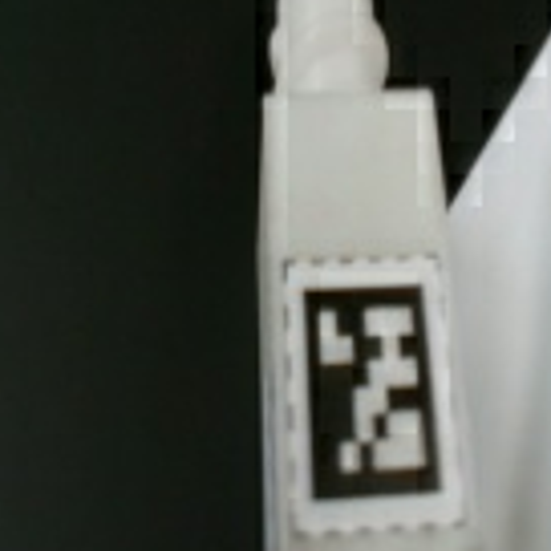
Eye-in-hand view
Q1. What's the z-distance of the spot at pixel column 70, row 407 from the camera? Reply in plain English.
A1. The range from the camera to the spot at pixel column 70, row 407 is 12.1 centimeters.

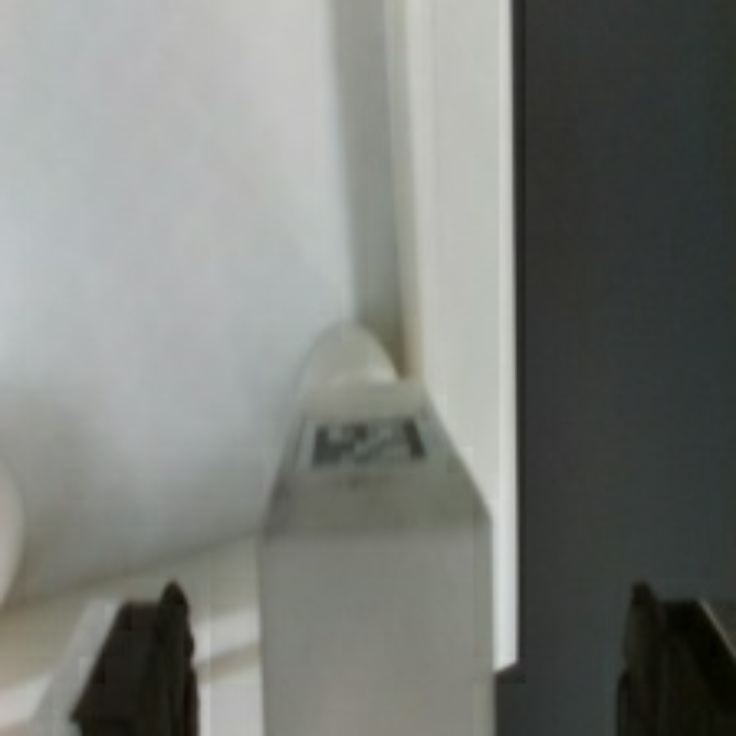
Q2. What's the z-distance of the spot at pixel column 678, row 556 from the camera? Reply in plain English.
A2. The range from the camera to the spot at pixel column 678, row 556 is 21.0 centimeters.

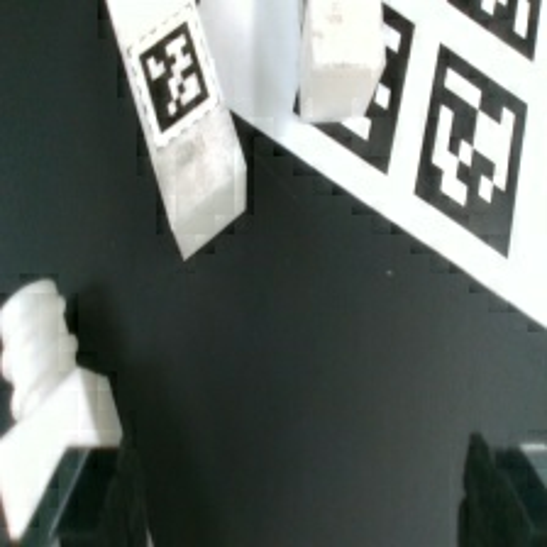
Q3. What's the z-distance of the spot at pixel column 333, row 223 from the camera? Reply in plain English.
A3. The range from the camera to the spot at pixel column 333, row 223 is 17.5 centimeters.

